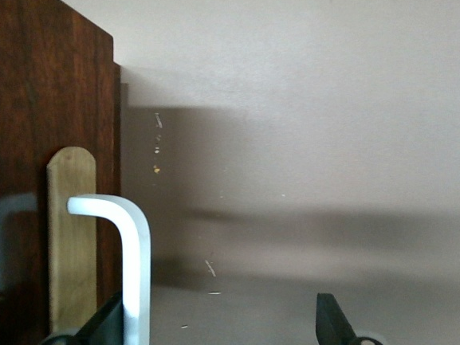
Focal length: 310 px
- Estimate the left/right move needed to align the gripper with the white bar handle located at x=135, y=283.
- left by 3.7 centimetres
